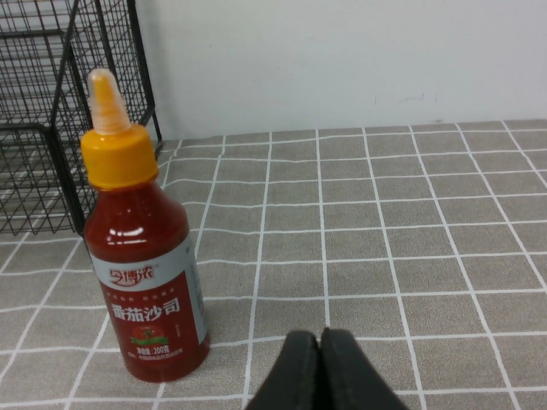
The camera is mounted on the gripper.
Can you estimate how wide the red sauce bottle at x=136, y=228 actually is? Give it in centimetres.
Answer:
About 5.1 centimetres across.
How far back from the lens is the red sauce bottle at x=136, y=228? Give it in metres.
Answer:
Its depth is about 0.273 metres.
